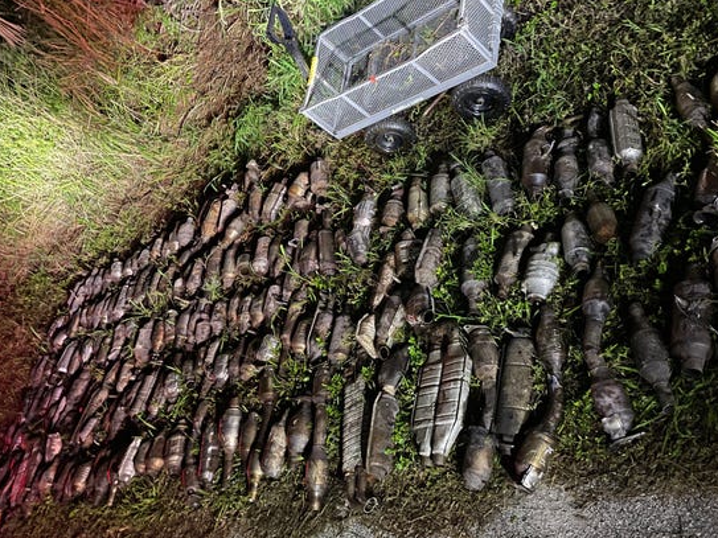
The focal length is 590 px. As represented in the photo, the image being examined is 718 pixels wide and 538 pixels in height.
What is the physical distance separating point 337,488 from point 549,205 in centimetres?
183

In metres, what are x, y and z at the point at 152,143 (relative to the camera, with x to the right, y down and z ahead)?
(-1.81, -1.10, 5.33)

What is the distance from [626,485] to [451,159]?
6.53ft

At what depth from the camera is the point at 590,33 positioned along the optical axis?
10.7ft

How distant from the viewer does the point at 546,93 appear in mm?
3260

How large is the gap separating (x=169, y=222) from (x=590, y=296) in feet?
12.0

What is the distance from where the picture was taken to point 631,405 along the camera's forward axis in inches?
93.9

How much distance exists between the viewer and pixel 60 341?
18.1ft

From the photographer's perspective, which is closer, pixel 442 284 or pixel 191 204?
pixel 442 284

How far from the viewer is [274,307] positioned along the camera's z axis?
3840 mm

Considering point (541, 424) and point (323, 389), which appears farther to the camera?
point (323, 389)

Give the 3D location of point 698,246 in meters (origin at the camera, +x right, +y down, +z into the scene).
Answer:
(1.47, -0.10, 2.49)

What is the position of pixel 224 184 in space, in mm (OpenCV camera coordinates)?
(-1056, -663, 4723)

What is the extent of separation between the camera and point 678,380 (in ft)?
7.64

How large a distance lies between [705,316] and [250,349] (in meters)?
2.60

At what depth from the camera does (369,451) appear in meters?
2.90

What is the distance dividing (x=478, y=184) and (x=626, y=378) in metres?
1.29

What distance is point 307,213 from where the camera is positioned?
407 centimetres

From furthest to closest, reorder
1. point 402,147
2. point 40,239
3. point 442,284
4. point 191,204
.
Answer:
1. point 40,239
2. point 191,204
3. point 402,147
4. point 442,284

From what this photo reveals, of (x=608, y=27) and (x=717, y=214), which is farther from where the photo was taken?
(x=608, y=27)

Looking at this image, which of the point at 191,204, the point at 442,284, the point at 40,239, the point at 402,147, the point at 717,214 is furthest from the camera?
the point at 40,239

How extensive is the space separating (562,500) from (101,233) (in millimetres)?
4786

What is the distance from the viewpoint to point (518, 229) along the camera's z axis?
301 cm
